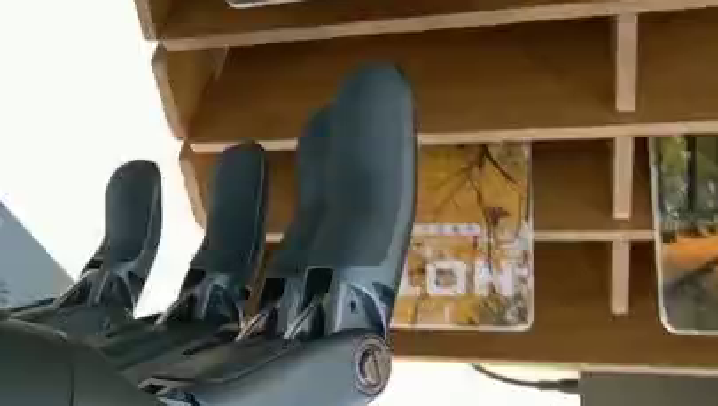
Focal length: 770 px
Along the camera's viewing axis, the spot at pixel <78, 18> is 30.3 centimetres out.
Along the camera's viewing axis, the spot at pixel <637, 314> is 18.2 centimetres out.
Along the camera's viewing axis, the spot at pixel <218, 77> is 18.6 centimetres out.
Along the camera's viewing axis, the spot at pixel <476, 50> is 17.4 centimetres out.
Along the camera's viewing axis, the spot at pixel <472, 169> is 17.6 centimetres out.
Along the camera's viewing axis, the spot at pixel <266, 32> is 15.8 centimetres out.
